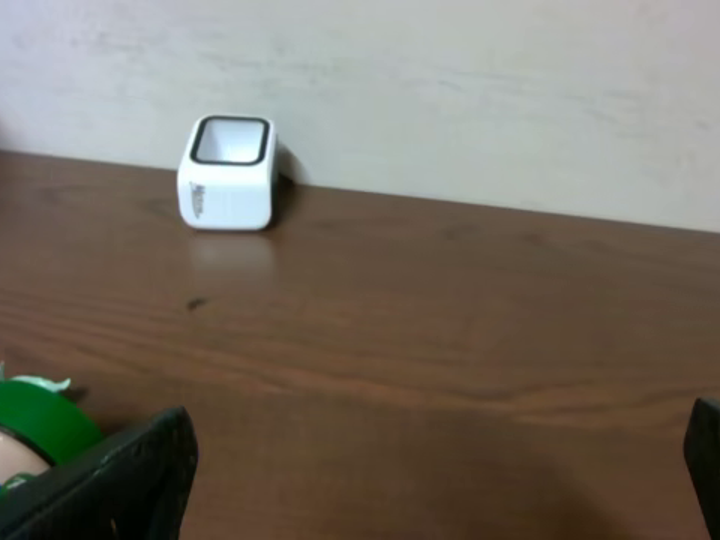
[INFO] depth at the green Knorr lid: 0.213 m
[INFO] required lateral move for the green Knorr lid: Left
